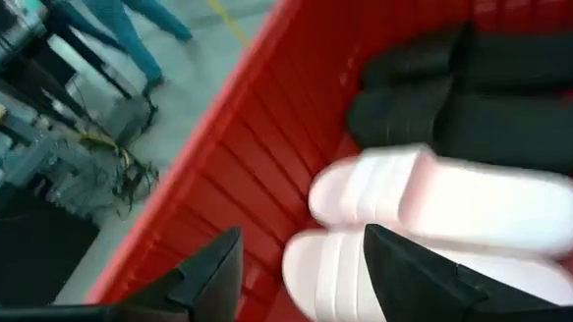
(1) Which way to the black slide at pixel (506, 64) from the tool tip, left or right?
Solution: Right
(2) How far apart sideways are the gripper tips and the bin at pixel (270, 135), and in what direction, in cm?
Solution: 1.2cm left
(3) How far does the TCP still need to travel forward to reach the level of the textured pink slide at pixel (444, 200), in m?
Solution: 0.184m
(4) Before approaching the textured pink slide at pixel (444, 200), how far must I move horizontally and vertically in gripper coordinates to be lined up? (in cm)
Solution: 15.6cm right, then 6.8cm down
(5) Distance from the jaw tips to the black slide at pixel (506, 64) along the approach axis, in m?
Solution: 0.285m
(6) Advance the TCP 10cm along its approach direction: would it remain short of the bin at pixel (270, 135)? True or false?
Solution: True
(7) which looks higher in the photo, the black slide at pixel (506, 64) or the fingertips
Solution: The black slide at pixel (506, 64)
